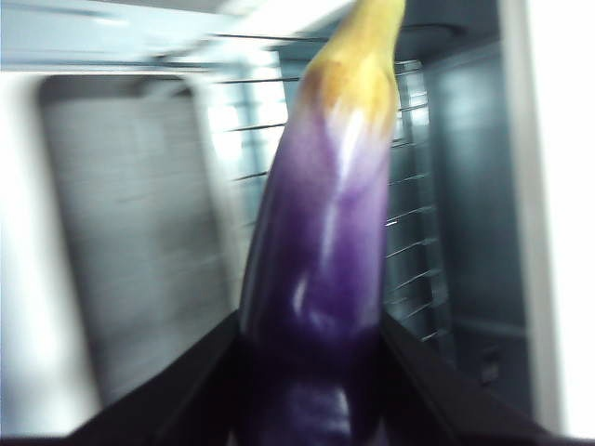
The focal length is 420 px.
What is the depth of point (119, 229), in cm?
23.5
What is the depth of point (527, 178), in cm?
15.0
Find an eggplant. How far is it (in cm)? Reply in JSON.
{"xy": [310, 304], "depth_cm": 8.4}
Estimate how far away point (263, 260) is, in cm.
8.8
